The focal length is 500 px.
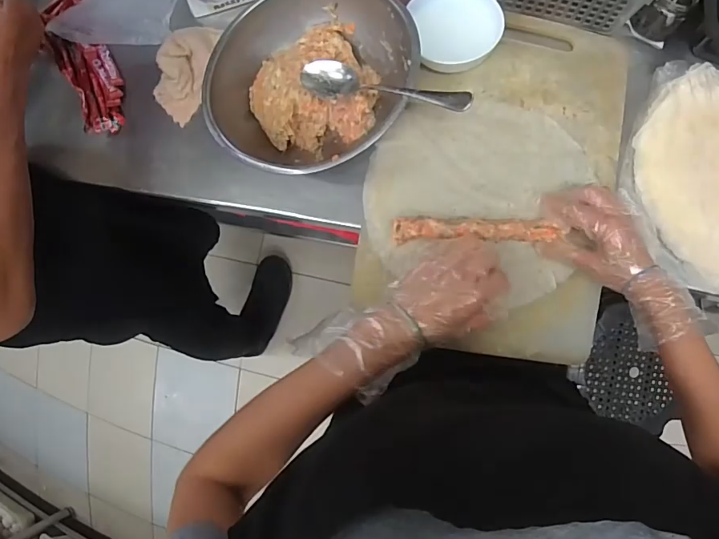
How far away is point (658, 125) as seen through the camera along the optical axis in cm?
45.2

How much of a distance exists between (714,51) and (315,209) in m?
0.531

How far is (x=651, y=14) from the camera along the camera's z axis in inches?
18.04

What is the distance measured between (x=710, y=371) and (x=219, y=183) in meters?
0.553

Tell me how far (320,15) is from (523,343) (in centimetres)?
42.7

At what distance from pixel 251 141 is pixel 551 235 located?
333mm

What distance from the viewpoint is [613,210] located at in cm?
41.5

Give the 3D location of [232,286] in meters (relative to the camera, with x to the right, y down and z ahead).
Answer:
(-0.364, 0.041, 1.359)

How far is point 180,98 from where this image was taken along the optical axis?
1.837 ft

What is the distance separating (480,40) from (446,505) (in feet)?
1.431

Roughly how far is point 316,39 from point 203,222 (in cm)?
49.5

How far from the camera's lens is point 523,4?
0.490 m

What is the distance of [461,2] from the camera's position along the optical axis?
46.8 cm

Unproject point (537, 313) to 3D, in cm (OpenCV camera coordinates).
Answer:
(17.9, 4.5, 47.3)

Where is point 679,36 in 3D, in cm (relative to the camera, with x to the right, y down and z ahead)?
(38.3, -31.7, 48.7)

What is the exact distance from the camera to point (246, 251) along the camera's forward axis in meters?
1.431

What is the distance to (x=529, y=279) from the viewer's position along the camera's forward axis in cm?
46.9

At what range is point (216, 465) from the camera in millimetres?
346
